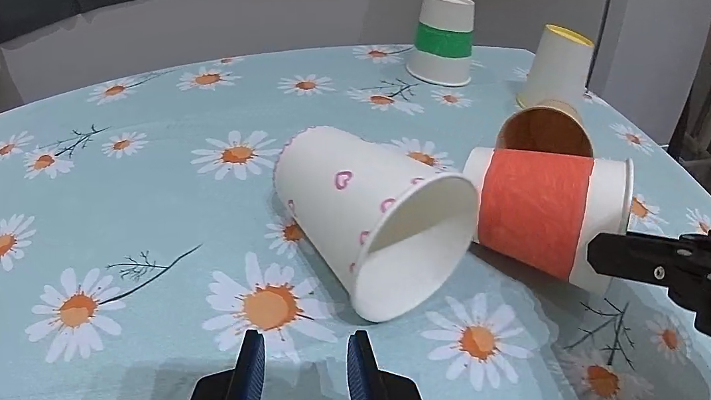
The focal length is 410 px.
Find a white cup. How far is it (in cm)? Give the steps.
Location: (335, 194)
Edge pixels: (316, 248), (434, 168)
Size in the image = √((434 - 316)² + (248 - 168)²) = 143 px
Real size ≈ 6.2 cm
Distance = focal length · real size / size in the image = 410 · 6.2 / 143 = 17.8 cm
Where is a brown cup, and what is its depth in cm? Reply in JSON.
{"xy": [552, 128], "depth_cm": 23.5}
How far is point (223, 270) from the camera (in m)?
0.213
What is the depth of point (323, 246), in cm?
18.2
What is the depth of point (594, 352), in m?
0.171
